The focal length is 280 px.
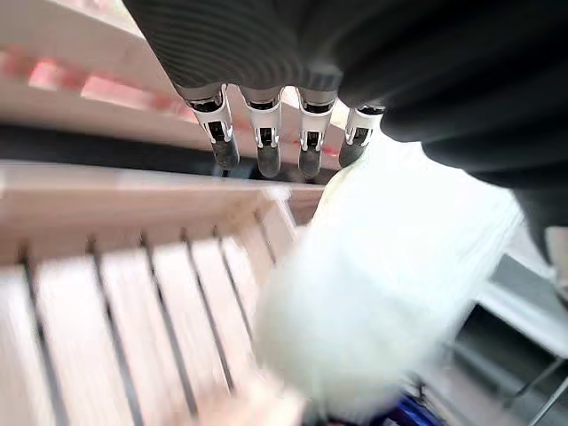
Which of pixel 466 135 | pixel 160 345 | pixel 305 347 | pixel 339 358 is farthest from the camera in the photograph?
pixel 160 345

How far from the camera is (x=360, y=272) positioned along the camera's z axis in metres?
0.191

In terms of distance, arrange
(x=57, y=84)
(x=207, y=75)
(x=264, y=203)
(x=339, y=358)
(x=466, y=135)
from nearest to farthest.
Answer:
(x=466, y=135) → (x=207, y=75) → (x=339, y=358) → (x=57, y=84) → (x=264, y=203)

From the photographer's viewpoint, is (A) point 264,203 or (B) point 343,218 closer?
(B) point 343,218

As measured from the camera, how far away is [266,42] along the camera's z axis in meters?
0.069

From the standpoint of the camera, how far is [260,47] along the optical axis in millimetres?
71

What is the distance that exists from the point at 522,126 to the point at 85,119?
0.422 metres

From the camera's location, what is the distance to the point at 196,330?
0.475 metres

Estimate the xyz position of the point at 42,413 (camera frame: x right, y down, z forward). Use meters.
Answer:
(-0.275, 0.203, 0.304)

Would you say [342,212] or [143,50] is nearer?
[342,212]

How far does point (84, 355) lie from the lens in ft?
1.177

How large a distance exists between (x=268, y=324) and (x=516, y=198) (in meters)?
0.115

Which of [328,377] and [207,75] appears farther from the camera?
[328,377]

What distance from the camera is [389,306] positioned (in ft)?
0.632

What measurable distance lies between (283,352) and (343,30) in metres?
0.136

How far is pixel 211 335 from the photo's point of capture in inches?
19.21

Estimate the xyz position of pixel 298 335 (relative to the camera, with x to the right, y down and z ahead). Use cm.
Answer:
(0.4, 5.3, 13.9)

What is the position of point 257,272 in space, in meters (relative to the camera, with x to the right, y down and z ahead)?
(-0.072, 0.096, 0.611)

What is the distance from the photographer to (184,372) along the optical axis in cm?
43.0

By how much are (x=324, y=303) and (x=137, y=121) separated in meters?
0.374

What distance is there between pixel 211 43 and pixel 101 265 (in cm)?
44.3

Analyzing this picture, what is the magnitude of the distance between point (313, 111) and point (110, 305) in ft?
1.364

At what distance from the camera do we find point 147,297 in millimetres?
445
